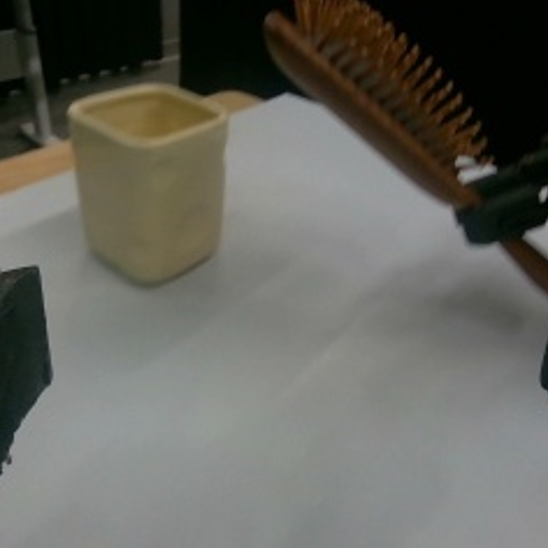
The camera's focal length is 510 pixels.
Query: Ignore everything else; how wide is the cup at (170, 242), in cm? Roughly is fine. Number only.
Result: 10
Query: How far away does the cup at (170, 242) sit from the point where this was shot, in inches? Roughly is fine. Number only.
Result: 13
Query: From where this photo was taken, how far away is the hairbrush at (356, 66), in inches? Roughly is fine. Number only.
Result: 9
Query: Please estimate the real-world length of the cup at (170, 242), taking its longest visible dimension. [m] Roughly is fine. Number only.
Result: 0.14
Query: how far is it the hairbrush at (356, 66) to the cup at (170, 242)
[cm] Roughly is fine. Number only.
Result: 16
